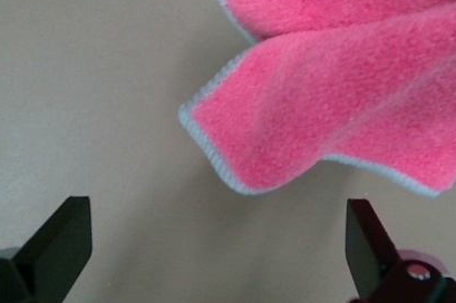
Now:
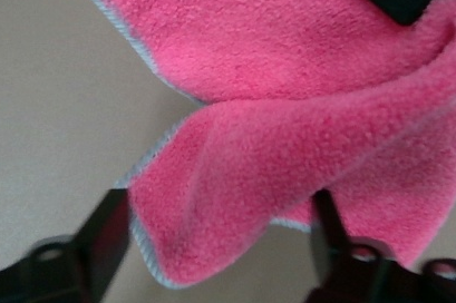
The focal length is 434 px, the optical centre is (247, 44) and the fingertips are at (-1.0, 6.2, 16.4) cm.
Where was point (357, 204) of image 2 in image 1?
[410, 133]
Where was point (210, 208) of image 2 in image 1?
[292, 115]
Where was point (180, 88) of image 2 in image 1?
[242, 21]
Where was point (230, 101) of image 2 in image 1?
[294, 32]
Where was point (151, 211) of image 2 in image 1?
[220, 128]
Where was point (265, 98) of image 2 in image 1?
[328, 28]
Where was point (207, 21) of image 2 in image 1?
out of view
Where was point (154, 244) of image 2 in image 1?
[225, 156]
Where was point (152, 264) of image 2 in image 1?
[224, 172]
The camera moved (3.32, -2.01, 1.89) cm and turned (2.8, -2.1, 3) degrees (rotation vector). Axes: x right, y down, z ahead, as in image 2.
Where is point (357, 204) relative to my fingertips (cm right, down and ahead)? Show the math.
Match in image 1: (410, 133)
Lens distortion: small
With the camera's turn undone = (410, 133) rotated by (-2.8, 2.1, -3) degrees = (435, 147)
Parallax in x = 435 - 357 = 78 px
Pixels from centre = 435 - 247 = 188 px
Depth = (focal length * move right - pixels from centre * move ahead) / parallax = (434 * 3.32 - 188 * 1.89) / 78 = (1440.88 - 355.32) / 78 = 1085.56 / 78 = 13.9 cm
Right of the camera = (x - centre x) * depth / focal length = (357 - 247) * 13.9 / 434 = 3.5 cm
Down from the camera = (y - centre y) * depth / focal length = (204 - 44) * 13.9 / 434 = 5.1 cm
Offset = (right, down, depth) - fingertips = (3.5, 5.1, 13.9) - (-1.0, 6.2, 16.4) = (4.5, -1.1, -2.5) cm
Is that point where the fingertips would close? maybe
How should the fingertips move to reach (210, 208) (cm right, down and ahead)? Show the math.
Match in image 1: (292, 115)
Lens distortion: small
With the camera's turn undone = (292, 115) rotated by (-2.8, 2.1, -3) degrees = (313, 134)
Parallax in x = 313 - 210 = 103 px
Pixels from centre = 313 - 247 = 66 px
Depth = (focal length * move right - pixels from centre * move ahead) / parallax = (434 * 3.32 - 66 * 1.89) / 103 = (1440.88 - 124.74) / 103 = 1316.14 / 103 = 12.8 cm
Right of the camera = (x - centre x) * depth / focal length = (210 - 247) * 12.8 / 434 = -1.1 cm
Down from the camera = (y - centre y) * depth / focal length = (208 - 44) * 12.8 / 434 = 4.8 cm
Offset = (right, down, depth) - fingertips = (-1.1, 4.8, 12.8) - (-1.0, 6.2, 16.4) = (-0.1, -1.4, -3.6) cm
Is that point where the fingertips would close? maybe
